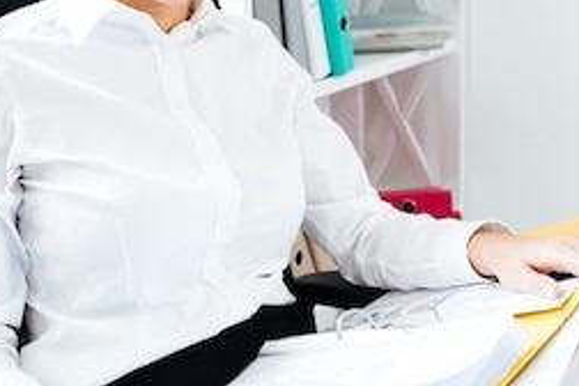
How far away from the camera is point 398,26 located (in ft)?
6.60

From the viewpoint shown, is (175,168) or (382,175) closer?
(175,168)

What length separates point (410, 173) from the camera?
2.31 m

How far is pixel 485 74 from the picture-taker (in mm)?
2238

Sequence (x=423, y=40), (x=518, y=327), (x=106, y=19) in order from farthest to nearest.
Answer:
(x=423, y=40) > (x=106, y=19) > (x=518, y=327)

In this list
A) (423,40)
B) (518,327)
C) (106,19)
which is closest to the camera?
(518,327)

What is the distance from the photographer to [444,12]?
7.14 ft

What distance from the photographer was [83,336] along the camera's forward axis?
3.00 feet

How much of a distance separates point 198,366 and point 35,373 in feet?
0.44

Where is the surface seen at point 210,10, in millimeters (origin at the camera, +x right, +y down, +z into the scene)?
(-81, -190, 1076)

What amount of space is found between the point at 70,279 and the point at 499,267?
384 millimetres

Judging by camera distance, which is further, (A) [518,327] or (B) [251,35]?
(B) [251,35]

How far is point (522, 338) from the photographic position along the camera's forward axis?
2.50ft

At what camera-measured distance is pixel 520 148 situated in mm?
2235

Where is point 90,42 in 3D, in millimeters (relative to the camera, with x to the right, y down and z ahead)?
(-178, -138, 960)

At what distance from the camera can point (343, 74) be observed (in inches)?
70.8

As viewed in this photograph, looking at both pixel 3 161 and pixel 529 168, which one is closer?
pixel 3 161

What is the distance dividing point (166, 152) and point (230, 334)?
18 cm

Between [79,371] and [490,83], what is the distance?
59.6 inches

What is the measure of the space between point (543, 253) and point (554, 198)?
4.41ft

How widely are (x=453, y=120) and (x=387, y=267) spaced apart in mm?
1202

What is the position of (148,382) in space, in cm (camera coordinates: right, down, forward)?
(-12, 16, 92)

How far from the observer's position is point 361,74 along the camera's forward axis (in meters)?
1.84
